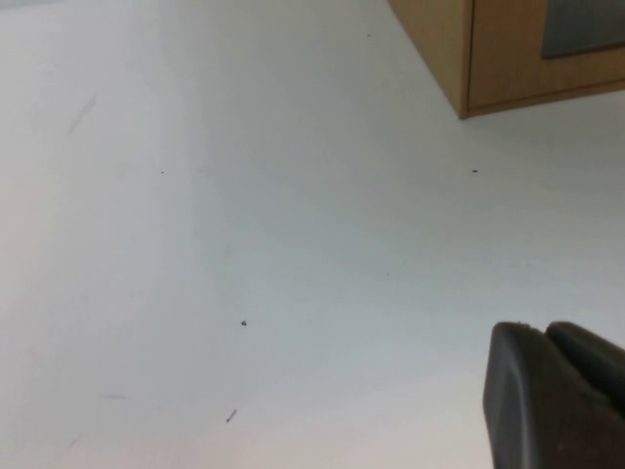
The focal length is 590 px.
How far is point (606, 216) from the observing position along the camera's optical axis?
0.312 meters

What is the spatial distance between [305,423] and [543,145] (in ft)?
0.751

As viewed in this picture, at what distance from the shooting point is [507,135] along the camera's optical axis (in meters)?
0.379

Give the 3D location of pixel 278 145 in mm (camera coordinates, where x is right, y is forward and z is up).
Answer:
(-25, 413, 66)

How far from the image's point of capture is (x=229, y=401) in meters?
0.264

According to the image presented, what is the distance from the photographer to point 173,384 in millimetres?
275

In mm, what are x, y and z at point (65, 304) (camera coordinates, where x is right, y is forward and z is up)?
(-136, 327, -35)

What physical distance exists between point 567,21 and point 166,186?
10.78 inches

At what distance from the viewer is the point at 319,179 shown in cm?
37.6

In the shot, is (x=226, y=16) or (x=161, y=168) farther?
(x=226, y=16)

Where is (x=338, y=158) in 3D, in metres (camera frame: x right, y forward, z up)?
(0.016, 0.390, 0.054)

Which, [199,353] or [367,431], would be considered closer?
[367,431]

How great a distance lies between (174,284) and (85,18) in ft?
1.548

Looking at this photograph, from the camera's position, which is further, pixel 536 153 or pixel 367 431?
pixel 536 153

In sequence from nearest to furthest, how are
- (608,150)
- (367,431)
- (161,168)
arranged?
(367,431) < (608,150) < (161,168)

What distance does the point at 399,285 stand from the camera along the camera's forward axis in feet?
0.979

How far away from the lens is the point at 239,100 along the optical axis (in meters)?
0.470

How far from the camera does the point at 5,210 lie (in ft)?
1.330

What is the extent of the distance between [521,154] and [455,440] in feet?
0.640

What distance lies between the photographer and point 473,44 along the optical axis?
14.50 inches

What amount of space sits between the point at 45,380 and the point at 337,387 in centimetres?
14.3

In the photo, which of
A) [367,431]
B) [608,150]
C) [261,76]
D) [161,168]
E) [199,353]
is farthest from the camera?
[261,76]

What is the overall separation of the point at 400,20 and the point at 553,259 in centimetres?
30.5
